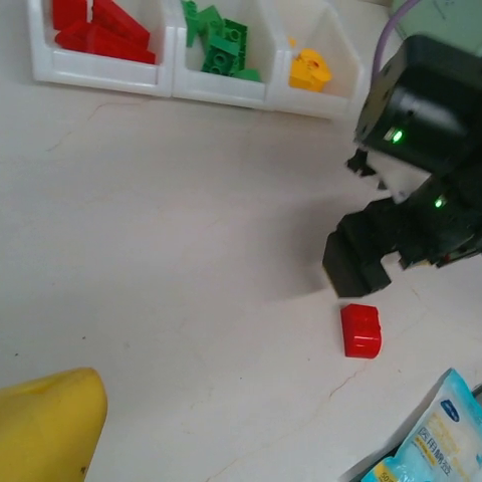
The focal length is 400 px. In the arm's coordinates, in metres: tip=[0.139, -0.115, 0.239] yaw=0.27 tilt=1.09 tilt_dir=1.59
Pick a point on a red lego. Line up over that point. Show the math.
Red lego: at (359, 318)
Spot straight below the gripper: (155, 460)
Gap right in the picture ≈ 0.163 m
Gap up in the picture ≈ 0.123 m
Picture right, in the arm's axes = (cos(yaw), sin(yaw)) = (cos(0.27), sin(0.27)) = (0.964, 0.267)
Picture up, in the arm's axes = (-sin(yaw), cos(yaw)) = (-0.267, 0.964)
Move = gap right × picture right + gap up × picture up = 0.163 × (0.964, 0.267) + 0.123 × (-0.267, 0.964) = (0.124, 0.162) m
Target = tip + move = (0.139, -0.115) + (0.124, 0.162) = (0.263, 0.047) m
Length of the move = √(0.124² + 0.162²) = 0.204 m
Lined up before the move (within 0.02 m)? 0.204 ≥ 0.02, so no
